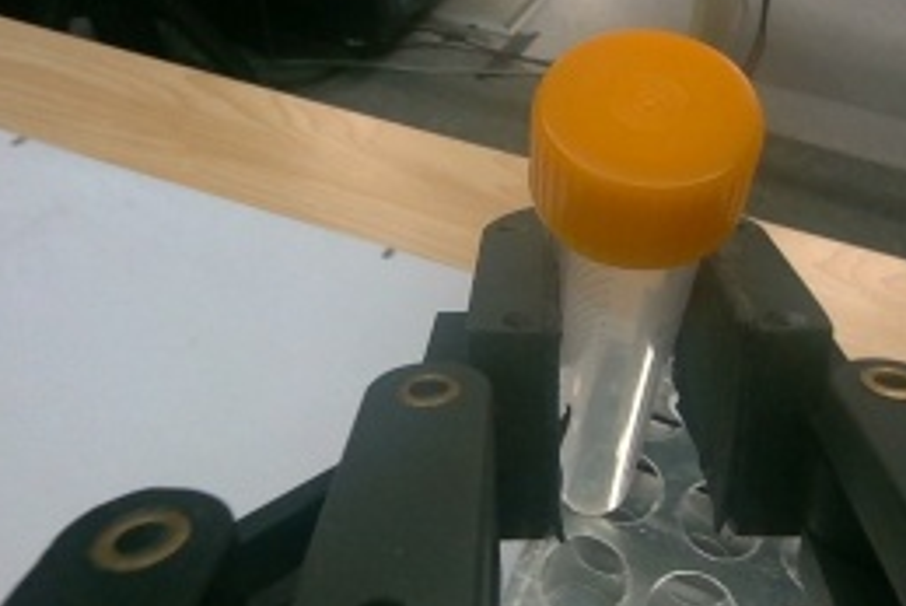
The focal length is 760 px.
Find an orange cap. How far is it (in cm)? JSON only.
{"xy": [648, 117], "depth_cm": 6.0}
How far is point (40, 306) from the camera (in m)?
0.296
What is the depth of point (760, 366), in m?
0.076
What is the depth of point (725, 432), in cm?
8.2
